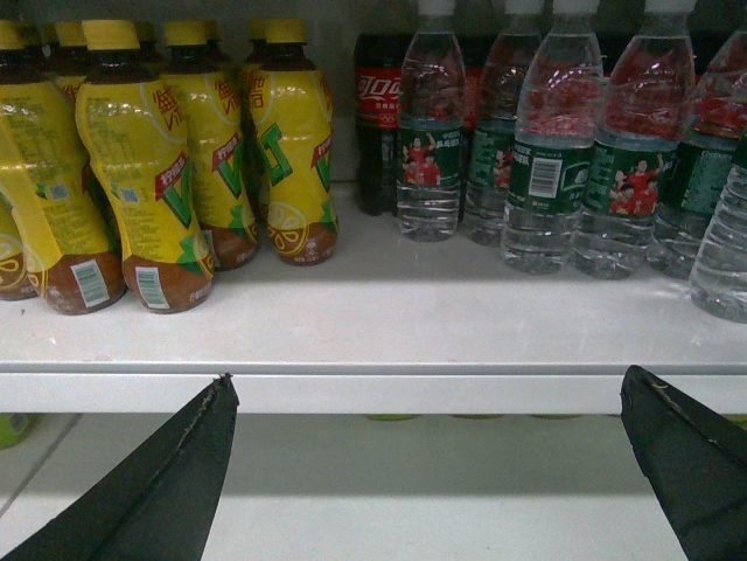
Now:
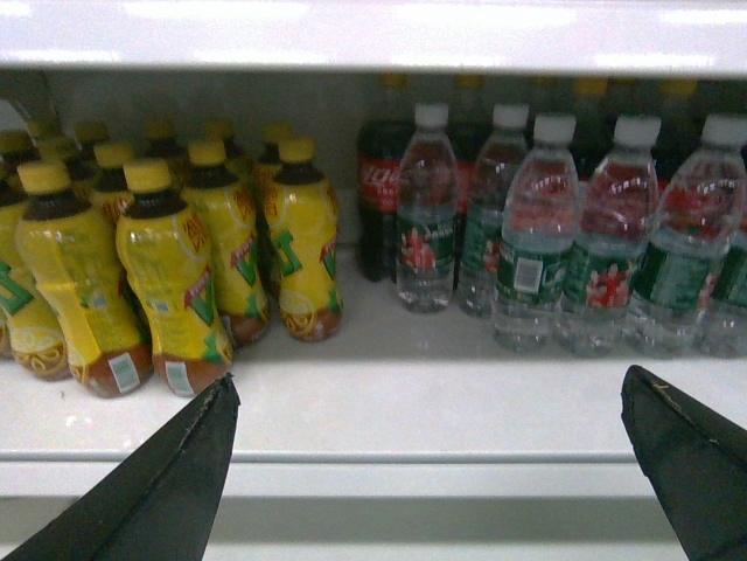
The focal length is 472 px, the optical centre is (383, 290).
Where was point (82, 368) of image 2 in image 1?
[41, 274]
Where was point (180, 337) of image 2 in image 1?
[152, 236]
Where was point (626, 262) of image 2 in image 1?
[656, 158]
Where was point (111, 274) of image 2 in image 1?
[73, 161]
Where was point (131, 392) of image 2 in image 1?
[99, 308]
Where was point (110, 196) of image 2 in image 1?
[73, 80]
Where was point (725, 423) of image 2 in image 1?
on the gripper
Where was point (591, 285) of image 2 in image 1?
[615, 189]
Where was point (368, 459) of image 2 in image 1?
[365, 372]
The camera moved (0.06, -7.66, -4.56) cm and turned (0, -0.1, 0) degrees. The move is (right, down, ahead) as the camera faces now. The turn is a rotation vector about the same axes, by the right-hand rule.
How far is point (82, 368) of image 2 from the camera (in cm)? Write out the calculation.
In image 1: (41, 274)
Lens distortion: small
With the camera's turn undone = (41, 274) rotated by (0, 0.1, 0) degrees = (42, 274)
Shift in y = 274 - 368 = -94 px
Pixels from centre = 274 - 290 = -16 px
Depth = (focal length × move down - pixels from centre × move ahead) / shift = (472 × (-7.66) - (-16) × (-4.56)) / (-94) = (-3615.52 - 72.96) / (-94) = -3688.48 / (-94) = 39.2 cm
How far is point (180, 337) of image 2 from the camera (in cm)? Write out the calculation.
In image 1: (152, 236)
Lens distortion: small
With the camera's turn undone = (152, 236) rotated by (0, 0.1, 0) degrees = (153, 236)
Shift in y = 236 - 337 = -101 px
Pixels from centre = 236 - 290 = -54 px
Depth = (focal length × move down - pixels from centre × move ahead) / shift = (472 × (-7.66) - (-54) × (-4.56)) / (-101) = (-3615.52 - 246.24) / (-101) = -3861.76 / (-101) = 38.2 cm
